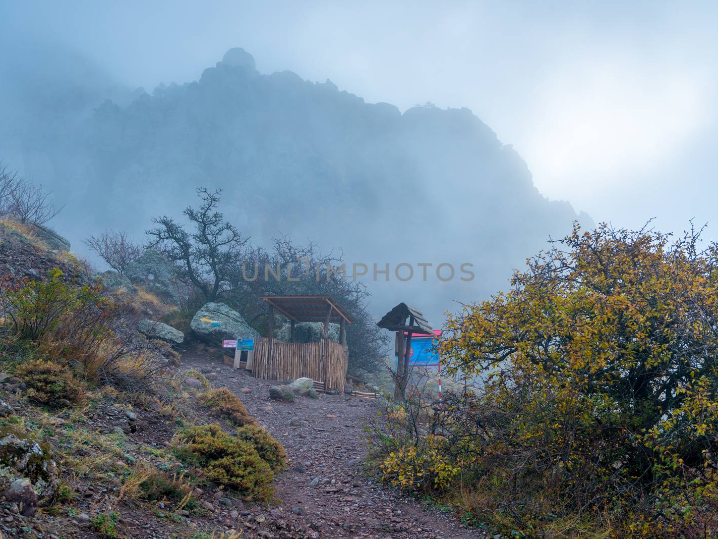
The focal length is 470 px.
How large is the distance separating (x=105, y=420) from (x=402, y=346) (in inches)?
396

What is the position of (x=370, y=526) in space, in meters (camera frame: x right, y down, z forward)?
(0.11, 2.54, 4.66)

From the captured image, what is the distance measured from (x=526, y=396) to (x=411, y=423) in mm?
1765

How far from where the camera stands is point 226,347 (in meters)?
15.5

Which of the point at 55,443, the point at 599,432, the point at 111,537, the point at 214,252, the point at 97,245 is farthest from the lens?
the point at 97,245

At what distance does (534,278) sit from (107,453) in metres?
5.07

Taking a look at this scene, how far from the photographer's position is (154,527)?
3.32m

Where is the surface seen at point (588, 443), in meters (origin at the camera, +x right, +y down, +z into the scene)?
(2.28, 1.73, 4.69)

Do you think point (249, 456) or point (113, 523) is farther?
point (249, 456)

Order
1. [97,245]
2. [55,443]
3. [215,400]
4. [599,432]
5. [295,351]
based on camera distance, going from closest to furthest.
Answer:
[55,443], [599,432], [215,400], [295,351], [97,245]

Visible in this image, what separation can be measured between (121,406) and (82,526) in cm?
277

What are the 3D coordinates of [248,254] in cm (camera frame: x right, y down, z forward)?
(-578, -77, 2455)

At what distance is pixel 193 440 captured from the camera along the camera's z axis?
495 centimetres

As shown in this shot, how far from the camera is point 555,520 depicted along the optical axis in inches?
165

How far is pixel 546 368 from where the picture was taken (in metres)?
5.22

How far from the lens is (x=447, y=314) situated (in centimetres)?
611

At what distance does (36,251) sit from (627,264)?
12.4 metres

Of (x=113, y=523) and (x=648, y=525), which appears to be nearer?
(x=113, y=523)

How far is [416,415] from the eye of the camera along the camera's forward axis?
6195 mm

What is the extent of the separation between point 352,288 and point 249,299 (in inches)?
236

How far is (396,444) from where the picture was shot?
6158 millimetres

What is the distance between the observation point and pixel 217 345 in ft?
54.0
